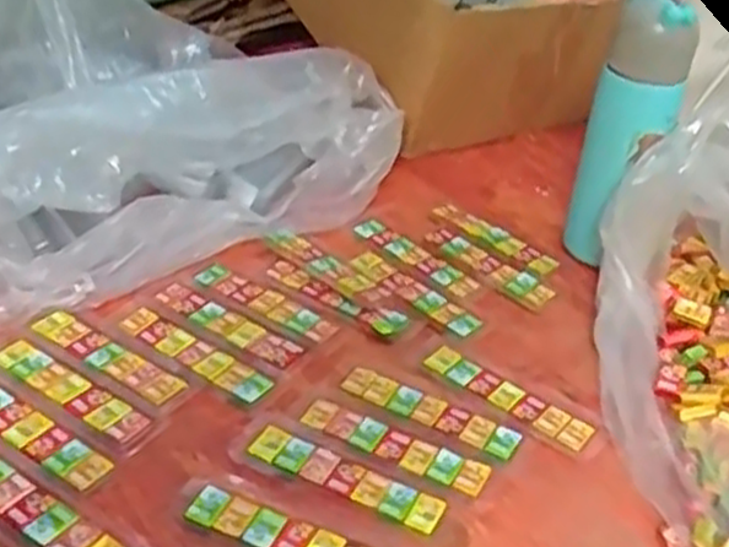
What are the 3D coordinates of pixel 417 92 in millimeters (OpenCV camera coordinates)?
(50, -169, 854)

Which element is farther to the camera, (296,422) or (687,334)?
(687,334)

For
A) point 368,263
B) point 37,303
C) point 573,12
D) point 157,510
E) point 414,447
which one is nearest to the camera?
point 157,510

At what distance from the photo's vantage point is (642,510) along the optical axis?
543 millimetres

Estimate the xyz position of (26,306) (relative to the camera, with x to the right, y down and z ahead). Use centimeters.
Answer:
(-23.3, 2.2, 63.4)

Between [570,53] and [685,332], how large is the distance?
34.3cm

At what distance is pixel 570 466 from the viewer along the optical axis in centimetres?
56.7

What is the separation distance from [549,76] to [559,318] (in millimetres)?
308

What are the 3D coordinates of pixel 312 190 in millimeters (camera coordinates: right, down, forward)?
(-45, -71, 789)

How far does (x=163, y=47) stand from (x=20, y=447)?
441 millimetres

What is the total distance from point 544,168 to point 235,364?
436 millimetres

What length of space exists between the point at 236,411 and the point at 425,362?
137 millimetres

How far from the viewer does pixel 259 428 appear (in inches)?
22.19

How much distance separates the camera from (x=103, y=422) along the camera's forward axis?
1.824ft

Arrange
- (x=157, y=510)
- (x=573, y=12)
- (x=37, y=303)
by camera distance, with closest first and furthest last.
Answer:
(x=157, y=510) < (x=37, y=303) < (x=573, y=12)

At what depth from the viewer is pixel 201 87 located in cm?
65.7

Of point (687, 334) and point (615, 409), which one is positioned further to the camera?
point (687, 334)

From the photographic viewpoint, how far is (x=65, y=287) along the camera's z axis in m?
0.642

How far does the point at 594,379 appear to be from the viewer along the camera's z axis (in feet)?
2.093

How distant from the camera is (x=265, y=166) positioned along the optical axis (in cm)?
76.3

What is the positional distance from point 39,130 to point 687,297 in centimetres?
48.1

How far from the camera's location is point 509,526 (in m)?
0.525
